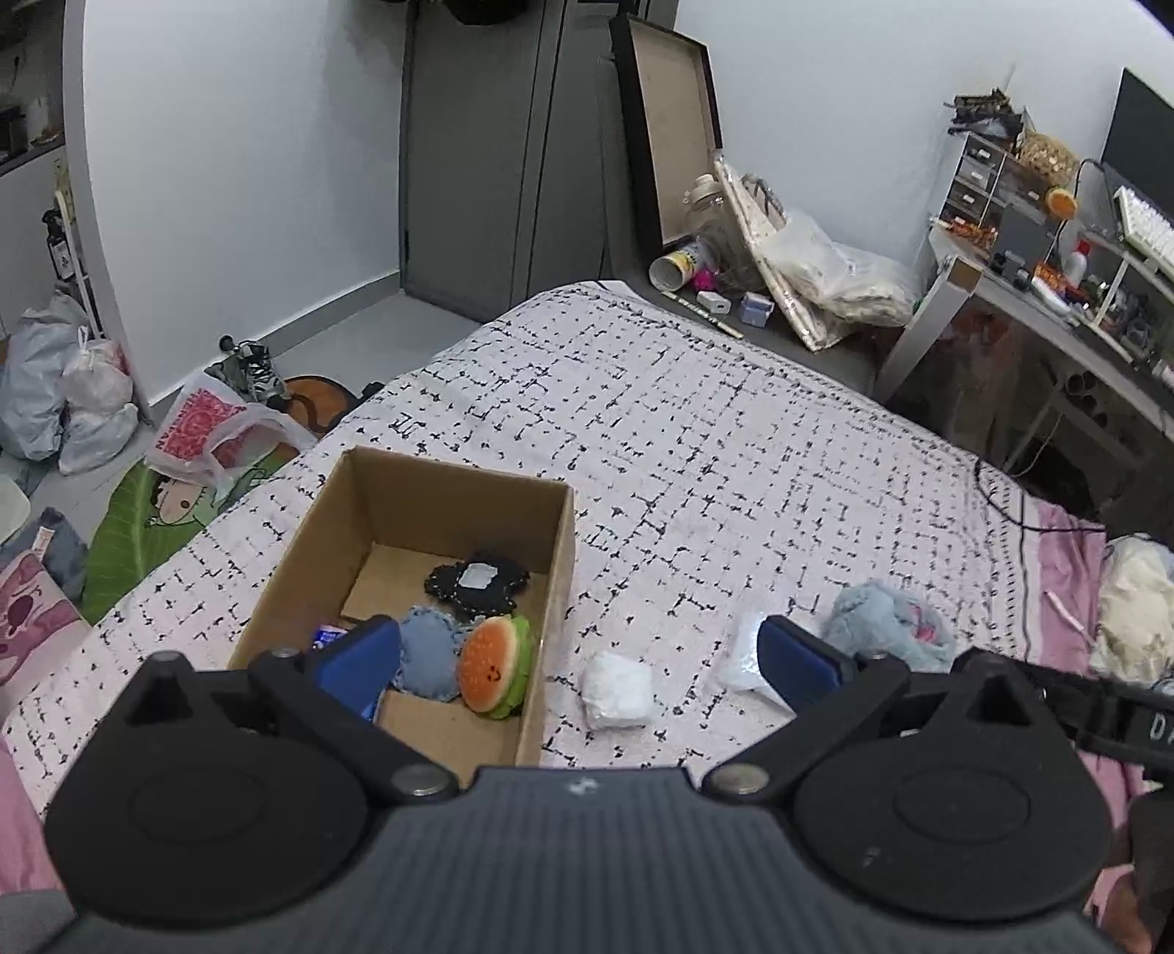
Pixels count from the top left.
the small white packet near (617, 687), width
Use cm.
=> Approximately 4.4 centimeters
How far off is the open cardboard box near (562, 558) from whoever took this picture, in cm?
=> Approximately 30.4 centimeters
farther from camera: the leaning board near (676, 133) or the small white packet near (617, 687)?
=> The leaning board
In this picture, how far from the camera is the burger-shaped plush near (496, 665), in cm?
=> Approximately 29.0 centimeters
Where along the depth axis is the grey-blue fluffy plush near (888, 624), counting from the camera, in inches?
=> Approximately 11.9 inches
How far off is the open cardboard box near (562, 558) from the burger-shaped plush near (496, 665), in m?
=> Approximately 0.071 meters
